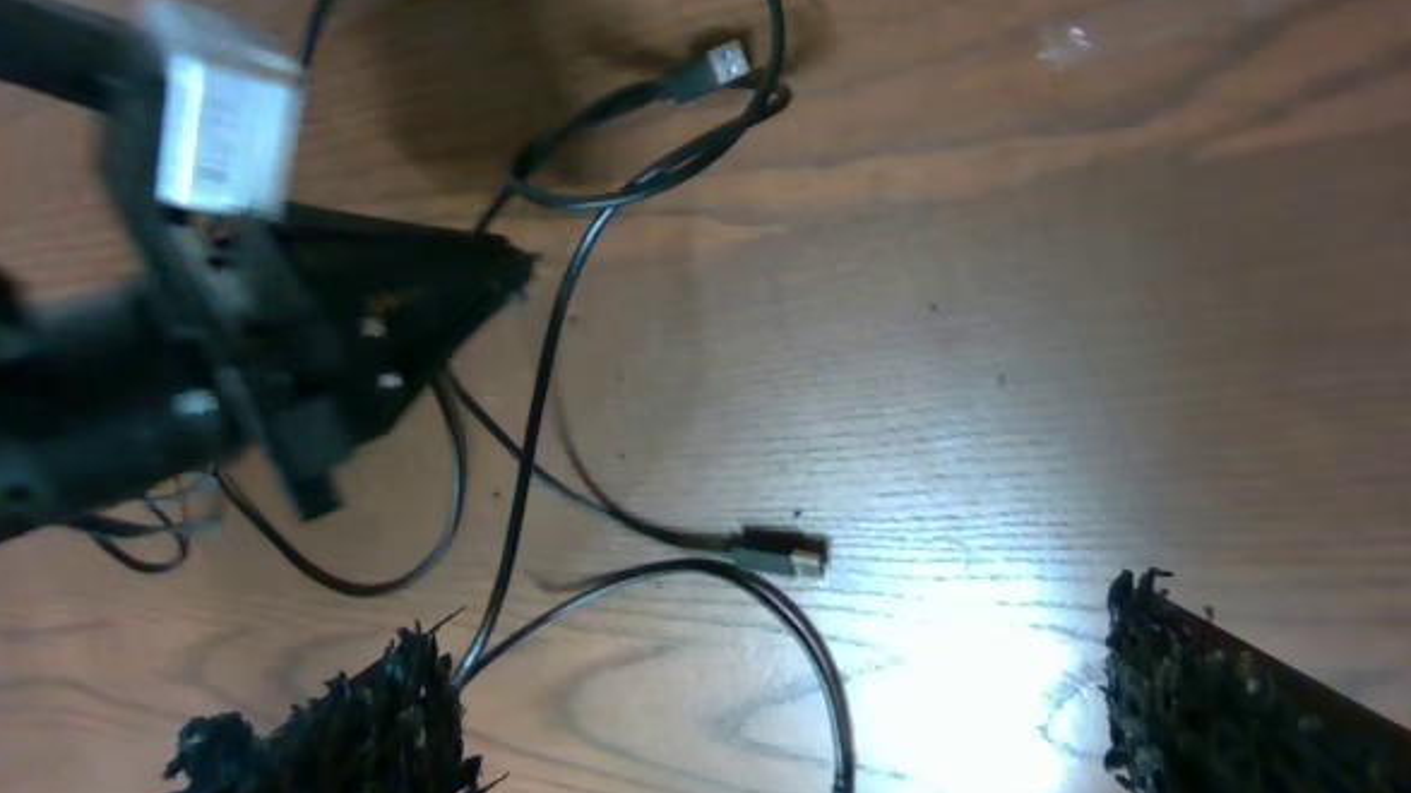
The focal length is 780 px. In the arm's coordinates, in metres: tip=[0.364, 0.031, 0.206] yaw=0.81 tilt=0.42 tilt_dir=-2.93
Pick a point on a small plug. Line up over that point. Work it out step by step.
Small plug: at (777, 551)
Going straight down, the gripper lands at: (957, 392)
Offset right in the picture ~ -0.071 m
Offset up in the picture ~ -0.076 m
Picture right, in the arm's axes = (cos(yaw), sin(yaw)) = (cos(0.81), sin(0.81)) = (0.689, 0.724)
Picture up, in the arm's axes = (-sin(yaw), cos(yaw)) = (-0.724, 0.689)
Move = offset right * picture right + offset up * picture up = -0.071 * (0.689, 0.724) + (-0.076) * (-0.724, 0.689) = (0.006, -0.104) m
Target = tip + move = (0.364, 0.031) + (0.006, -0.104) = (0.370, -0.073) m
Length of the move = sqrt(0.006**2 + (-0.104)**2) = 0.104 m
Lined up before moving (within 0.02 m)? 0.104 >= 0.02, so no
